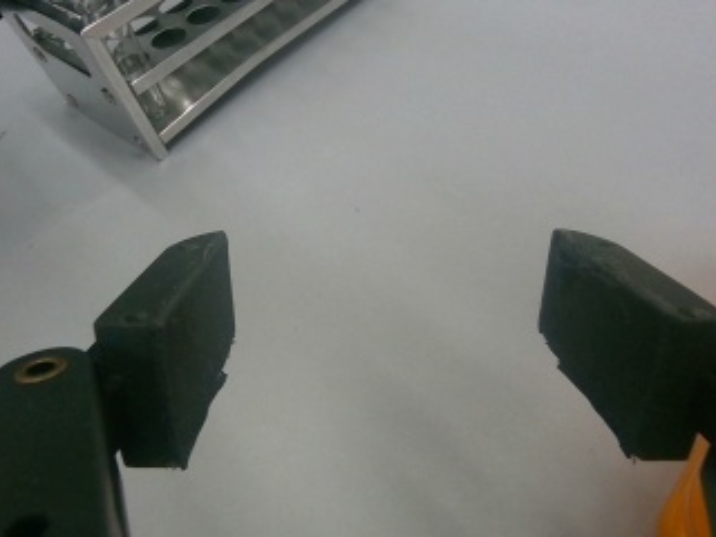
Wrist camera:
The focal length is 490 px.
Which has the larger distance to the camera, the point at [352, 330] or the point at [1, 112]?
Answer:
point at [1, 112]
Quick one: the point at [408, 41] or the point at [193, 323], which is farther out from the camera?
Answer:
point at [408, 41]
Which has the larger depth value, the point at [316, 321] or the point at [274, 146]?
Answer:
point at [274, 146]
Give the depth of the point at [345, 50] relative to the camera. Give it in cm. Just the number.
Answer:
29.0
